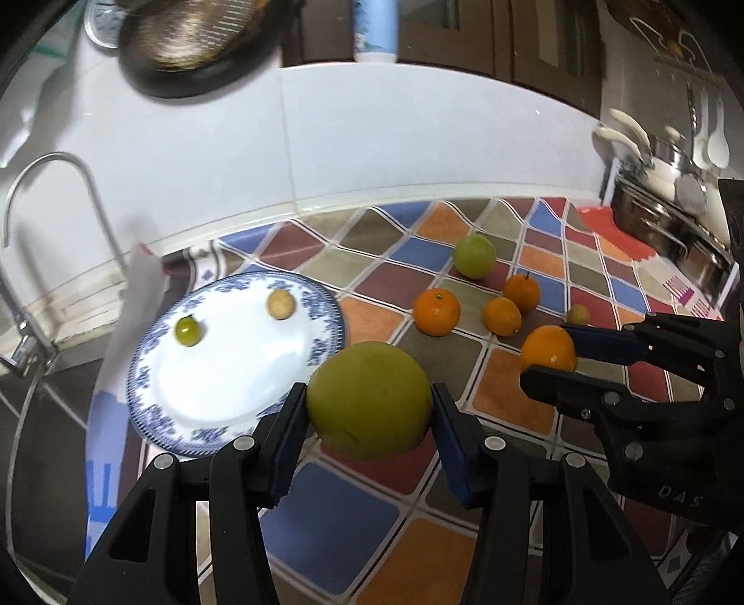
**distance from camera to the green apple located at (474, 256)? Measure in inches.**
~11 in

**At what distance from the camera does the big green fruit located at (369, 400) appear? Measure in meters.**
~0.10 m

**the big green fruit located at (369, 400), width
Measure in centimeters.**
~5 cm

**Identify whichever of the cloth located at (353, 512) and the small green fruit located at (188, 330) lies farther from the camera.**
the small green fruit

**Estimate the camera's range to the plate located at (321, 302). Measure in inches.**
~10 in

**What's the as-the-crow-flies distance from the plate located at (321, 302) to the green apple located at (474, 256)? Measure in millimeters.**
~166 mm

